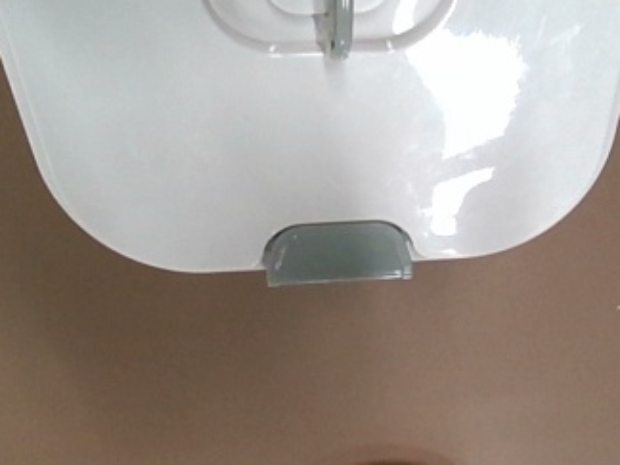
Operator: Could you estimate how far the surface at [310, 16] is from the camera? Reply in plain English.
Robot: The distance from the camera to the surface at [310, 16] is 27.3 cm.
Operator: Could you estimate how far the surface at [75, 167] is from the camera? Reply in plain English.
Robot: The distance from the camera to the surface at [75, 167] is 30.5 cm.
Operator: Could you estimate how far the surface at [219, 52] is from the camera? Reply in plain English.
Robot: The distance from the camera to the surface at [219, 52] is 28.0 cm.
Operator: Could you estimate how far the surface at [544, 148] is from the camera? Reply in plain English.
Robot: The distance from the camera to the surface at [544, 148] is 30.3 cm.
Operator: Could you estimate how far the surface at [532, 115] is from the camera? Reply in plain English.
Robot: The distance from the camera to the surface at [532, 115] is 29.5 cm.
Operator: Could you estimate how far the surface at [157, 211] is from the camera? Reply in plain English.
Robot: The distance from the camera to the surface at [157, 211] is 31.5 cm.
